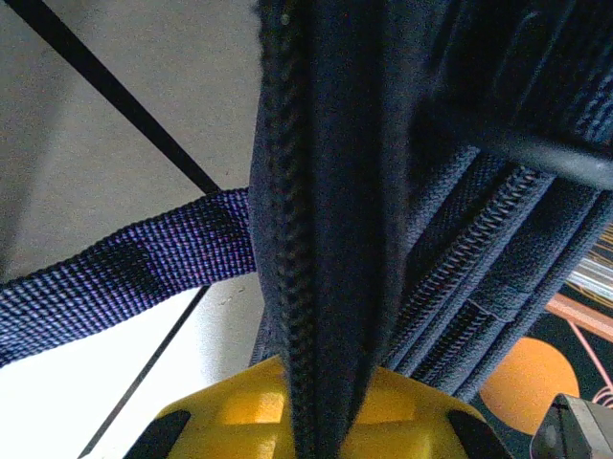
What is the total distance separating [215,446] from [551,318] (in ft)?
2.916

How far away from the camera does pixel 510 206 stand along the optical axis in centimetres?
8.3

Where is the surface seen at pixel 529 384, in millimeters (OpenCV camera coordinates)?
(438, 300, 732)

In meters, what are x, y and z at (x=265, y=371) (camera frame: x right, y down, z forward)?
(-0.008, 0.028, 0.076)

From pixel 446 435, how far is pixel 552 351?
2.807 ft

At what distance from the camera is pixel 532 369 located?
2.431 ft

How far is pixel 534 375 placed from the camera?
73.6cm

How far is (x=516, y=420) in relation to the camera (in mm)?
716

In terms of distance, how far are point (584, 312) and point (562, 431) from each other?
0.722m

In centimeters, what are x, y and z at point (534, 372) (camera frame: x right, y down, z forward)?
(45.3, 27.7, 73.8)

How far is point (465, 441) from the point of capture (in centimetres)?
5.6

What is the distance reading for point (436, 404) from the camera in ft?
0.217

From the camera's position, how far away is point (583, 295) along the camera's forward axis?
0.765 metres

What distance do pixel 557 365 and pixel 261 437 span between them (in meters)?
0.871

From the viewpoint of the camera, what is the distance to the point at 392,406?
70mm

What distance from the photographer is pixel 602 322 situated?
740 mm
